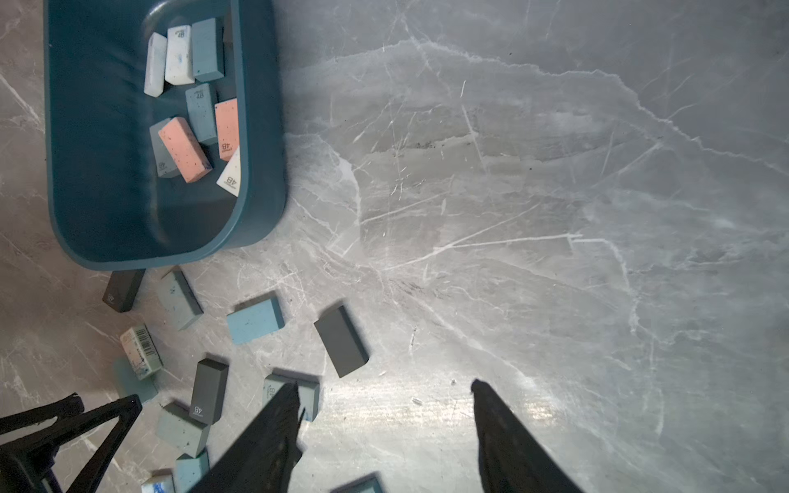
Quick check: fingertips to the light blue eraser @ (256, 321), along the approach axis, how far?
112 mm.

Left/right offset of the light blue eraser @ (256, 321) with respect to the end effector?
Left by 107 mm.

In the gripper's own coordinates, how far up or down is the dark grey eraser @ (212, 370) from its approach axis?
Down by 108 mm.

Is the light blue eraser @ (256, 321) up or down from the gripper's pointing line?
Down.

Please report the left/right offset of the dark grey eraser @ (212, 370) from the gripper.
Left by 148 mm.

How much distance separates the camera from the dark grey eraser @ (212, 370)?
233 mm.

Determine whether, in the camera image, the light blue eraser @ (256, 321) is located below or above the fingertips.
Above.

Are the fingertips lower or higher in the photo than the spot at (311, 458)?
Higher.

